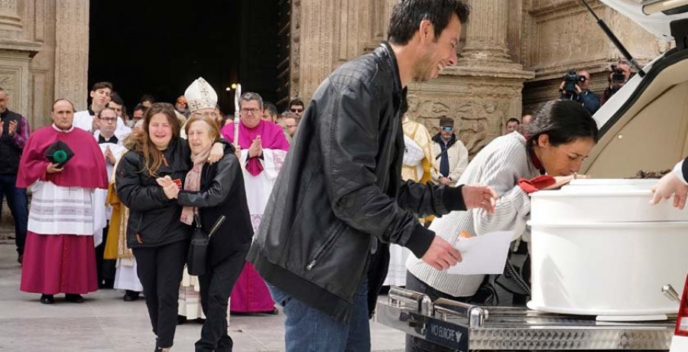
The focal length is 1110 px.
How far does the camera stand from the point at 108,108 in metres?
12.1

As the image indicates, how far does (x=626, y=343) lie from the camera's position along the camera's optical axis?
3768 millimetres

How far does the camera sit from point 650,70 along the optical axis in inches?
210

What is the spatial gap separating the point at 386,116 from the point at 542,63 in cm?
1456

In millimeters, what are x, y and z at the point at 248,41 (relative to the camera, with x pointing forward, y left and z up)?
(23359, 1999, 2818)

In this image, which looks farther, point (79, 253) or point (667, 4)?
point (79, 253)

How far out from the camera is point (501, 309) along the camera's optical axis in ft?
13.9

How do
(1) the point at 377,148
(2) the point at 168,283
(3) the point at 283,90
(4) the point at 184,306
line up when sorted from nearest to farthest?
1. (1) the point at 377,148
2. (2) the point at 168,283
3. (4) the point at 184,306
4. (3) the point at 283,90

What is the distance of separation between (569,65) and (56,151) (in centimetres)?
907

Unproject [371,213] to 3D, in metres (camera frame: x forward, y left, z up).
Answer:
(3.51, -0.09, -0.12)

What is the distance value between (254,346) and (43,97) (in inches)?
324

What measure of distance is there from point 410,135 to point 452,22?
789 centimetres

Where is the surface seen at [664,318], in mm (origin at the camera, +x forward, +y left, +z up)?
(3914, -1129, -502)

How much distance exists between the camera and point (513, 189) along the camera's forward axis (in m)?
4.45

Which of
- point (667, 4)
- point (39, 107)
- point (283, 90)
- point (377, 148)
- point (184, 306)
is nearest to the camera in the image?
point (377, 148)

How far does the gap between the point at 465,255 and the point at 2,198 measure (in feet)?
33.2

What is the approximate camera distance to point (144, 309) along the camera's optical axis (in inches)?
400

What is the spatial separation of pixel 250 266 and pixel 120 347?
7.26 ft

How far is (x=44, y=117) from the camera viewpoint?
15344 mm

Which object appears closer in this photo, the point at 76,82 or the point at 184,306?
the point at 184,306

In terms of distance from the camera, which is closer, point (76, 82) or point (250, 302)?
point (250, 302)

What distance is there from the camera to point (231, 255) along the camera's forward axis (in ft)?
24.6

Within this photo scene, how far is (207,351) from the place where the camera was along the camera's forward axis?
730cm
